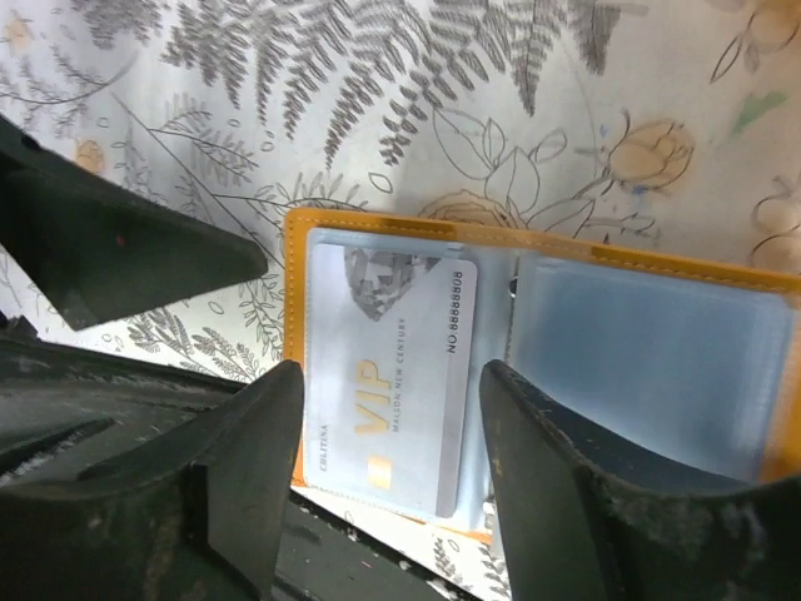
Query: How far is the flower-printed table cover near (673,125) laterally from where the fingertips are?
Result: right 0.070 metres
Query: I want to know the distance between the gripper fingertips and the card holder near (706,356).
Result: roughly 0.081 metres
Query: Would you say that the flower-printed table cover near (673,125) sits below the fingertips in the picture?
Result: no
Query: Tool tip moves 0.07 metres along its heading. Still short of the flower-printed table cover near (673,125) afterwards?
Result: no
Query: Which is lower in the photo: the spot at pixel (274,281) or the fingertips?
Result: the fingertips
